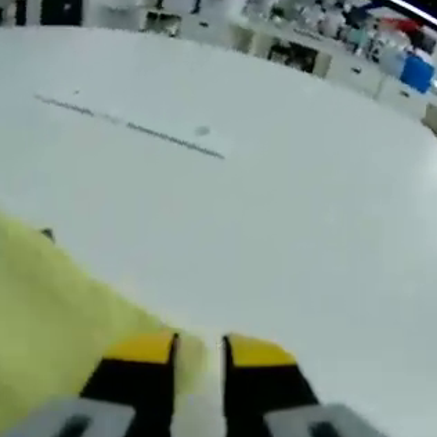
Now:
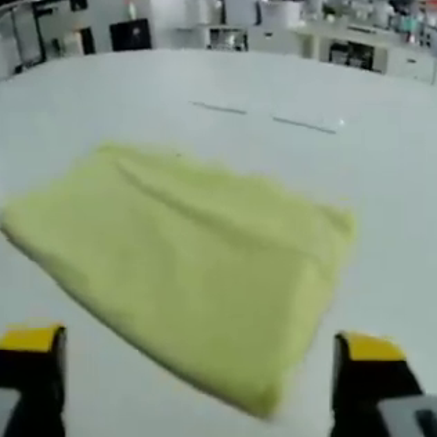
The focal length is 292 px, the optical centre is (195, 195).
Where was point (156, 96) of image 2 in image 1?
[9, 81]
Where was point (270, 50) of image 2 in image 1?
[202, 40]
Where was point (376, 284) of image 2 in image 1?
out of view
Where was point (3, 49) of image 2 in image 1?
out of view
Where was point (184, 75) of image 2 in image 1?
[63, 56]
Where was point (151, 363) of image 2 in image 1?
out of view
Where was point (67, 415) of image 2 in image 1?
out of view
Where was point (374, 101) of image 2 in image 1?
[301, 110]
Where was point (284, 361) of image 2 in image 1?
out of view
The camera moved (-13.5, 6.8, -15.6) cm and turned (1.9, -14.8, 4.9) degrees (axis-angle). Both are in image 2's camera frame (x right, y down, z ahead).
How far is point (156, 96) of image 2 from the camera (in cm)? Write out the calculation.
Match in image 1: (9, 81)
Lens distortion: too large to triangulate
Depth ≈ 63.5 cm
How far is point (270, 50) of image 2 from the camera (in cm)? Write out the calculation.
Match in image 1: (202, 40)
Lens distortion: too large to triangulate
Depth ≈ 216.5 cm
